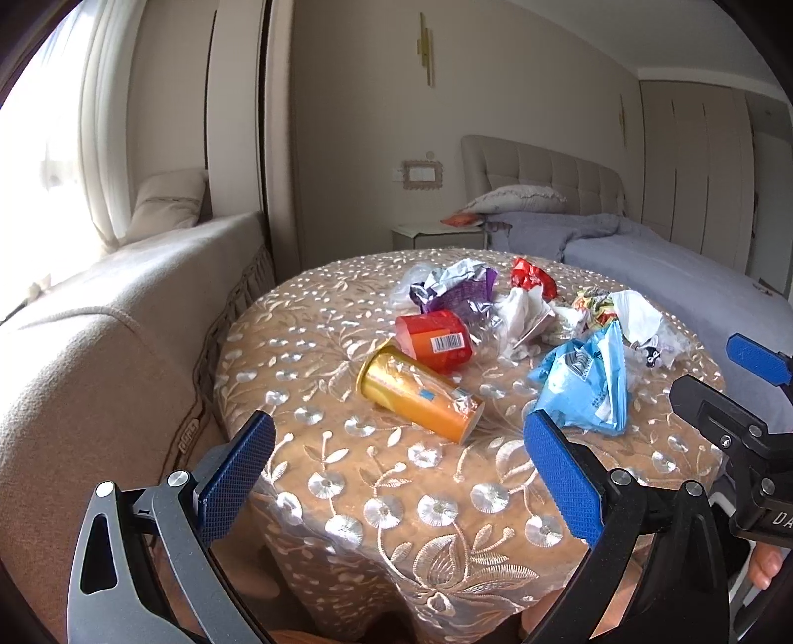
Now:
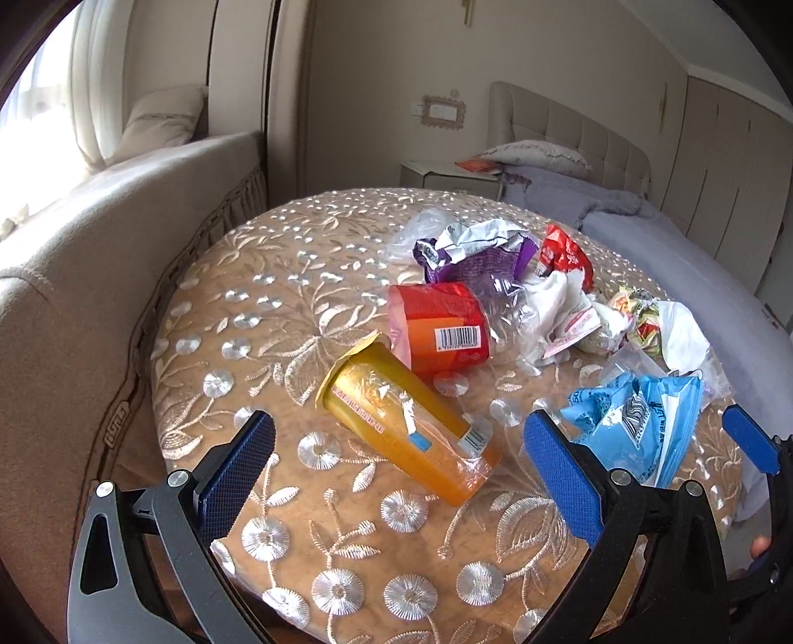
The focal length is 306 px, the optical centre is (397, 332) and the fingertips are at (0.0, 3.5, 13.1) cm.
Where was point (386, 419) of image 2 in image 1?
[405, 385]
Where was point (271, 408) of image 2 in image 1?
[321, 407]
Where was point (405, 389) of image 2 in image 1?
[413, 364]
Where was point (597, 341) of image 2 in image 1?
[562, 335]
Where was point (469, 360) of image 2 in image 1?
[458, 357]
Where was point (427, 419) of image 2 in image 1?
[430, 381]
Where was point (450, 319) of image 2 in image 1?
[440, 331]
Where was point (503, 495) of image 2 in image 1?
[497, 439]
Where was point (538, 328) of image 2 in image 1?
[509, 332]
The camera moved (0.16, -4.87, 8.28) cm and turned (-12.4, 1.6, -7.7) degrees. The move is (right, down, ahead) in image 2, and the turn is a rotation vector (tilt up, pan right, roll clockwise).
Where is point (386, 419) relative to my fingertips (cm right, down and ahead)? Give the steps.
Same point in image 1: (405, 385)
Lens distortion: small
Corrected for the turn = (405, 385) rotated by (12.4, -1.6, 7.7) degrees = (394, 318)
Disparity in y = 318 - 419 = -101 px
Pixels from centre = 318 - 332 = -14 px
Depth = (focal length * move down - pixels from centre * move ahead) / disparity = (306 * (-4.87) - (-14) * 8.28) / (-101) = (-1490.22 - (-115.92)) / (-101) = -1374.3 / (-101) = 13.6 cm
Right of the camera = (x - centre x) * depth / focal length = (386 - 397) * 13.6 / 306 = -0.5 cm
Down from the camera = (y - centre y) * depth / focal length = (419 - 332) * 13.6 / 306 = 3.9 cm
From the fingertips = (right, down, depth) - fingertips = (-0.5, 3.9, 13.6) - (0.0, 3.5, 13.1) = (-0.5, 0.4, 0.5) cm
Is that point where the fingertips would close? yes
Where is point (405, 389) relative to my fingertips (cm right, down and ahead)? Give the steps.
Same point in image 1: (413, 364)
Lens distortion: small
Corrected for the turn = (413, 364) rotated by (12.4, -1.6, 7.7) degrees = (404, 299)
Disparity in y = 299 - 389 = -90 px
Pixels from centre = 299 - 332 = -33 px
Depth = (focal length * move down - pixels from centre * move ahead) / disparity = (306 * (-4.87) - (-33) * 8.28) / (-90) = (-1490.22 - (-273.24)) / (-90) = -1216.98 / (-90) = 13.5 cm
Right of the camera = (x - centre x) * depth / focal length = (405 - 397) * 13.5 / 306 = 0.4 cm
Down from the camera = (y - centre y) * depth / focal length = (389 - 332) * 13.5 / 306 = 2.5 cm
From the fingertips = (right, down, depth) - fingertips = (0.4, 2.5, 13.5) - (0.0, 3.5, 13.1) = (0.4, -1.0, 0.4) cm
Is that point where the fingertips would close? maybe
